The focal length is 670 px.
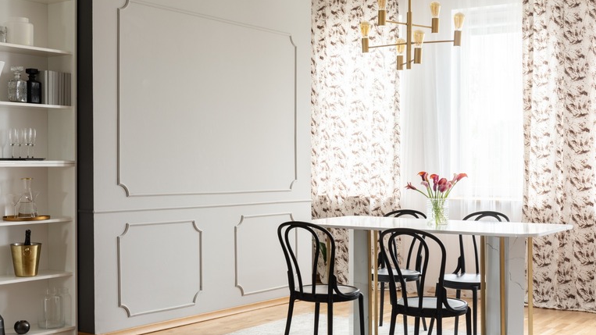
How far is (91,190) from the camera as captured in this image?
15.0ft

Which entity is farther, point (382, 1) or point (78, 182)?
point (78, 182)

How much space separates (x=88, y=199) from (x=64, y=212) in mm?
226

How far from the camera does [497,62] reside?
5993 millimetres

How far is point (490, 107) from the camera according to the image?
6.03 metres

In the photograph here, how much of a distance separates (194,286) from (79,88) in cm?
174

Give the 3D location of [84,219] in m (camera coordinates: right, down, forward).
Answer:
(-1.46, 0.35, 4.60)

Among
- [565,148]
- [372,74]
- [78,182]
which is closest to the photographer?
[78,182]

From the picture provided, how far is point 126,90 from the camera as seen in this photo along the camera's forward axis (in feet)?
15.7

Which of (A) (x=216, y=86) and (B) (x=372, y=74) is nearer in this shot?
(A) (x=216, y=86)

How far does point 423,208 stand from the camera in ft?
21.1

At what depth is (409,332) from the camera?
489 cm

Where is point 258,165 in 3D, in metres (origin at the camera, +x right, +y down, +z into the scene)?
(-0.34, -0.01, 5.82)

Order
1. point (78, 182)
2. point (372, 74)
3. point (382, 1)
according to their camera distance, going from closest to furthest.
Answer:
1. point (382, 1)
2. point (78, 182)
3. point (372, 74)

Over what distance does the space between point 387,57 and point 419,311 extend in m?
3.49

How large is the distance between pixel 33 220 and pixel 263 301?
2191mm

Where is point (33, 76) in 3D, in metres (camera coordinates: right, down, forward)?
(-1.74, -0.60, 4.44)

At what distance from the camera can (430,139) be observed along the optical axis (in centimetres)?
637

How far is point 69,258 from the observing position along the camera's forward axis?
4619 millimetres

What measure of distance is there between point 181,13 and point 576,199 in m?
3.56

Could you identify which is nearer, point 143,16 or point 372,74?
point 143,16

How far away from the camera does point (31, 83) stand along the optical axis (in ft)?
14.4

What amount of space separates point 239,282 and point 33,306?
166 cm
